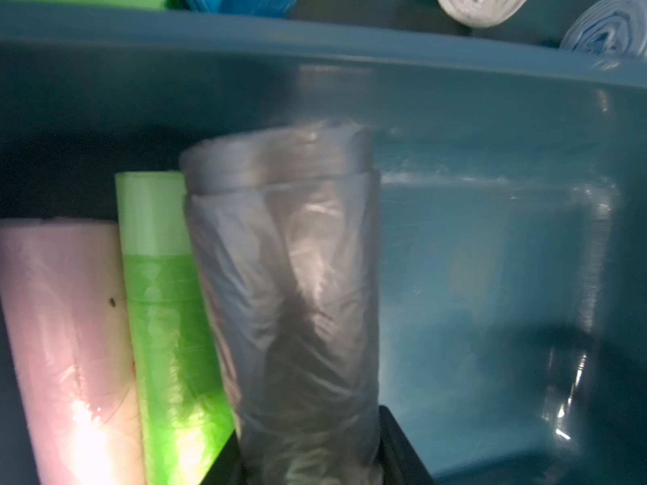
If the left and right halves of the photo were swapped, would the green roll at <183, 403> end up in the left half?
No
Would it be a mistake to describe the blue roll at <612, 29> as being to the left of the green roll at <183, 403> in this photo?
Yes
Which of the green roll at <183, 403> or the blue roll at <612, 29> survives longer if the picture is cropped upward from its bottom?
The blue roll
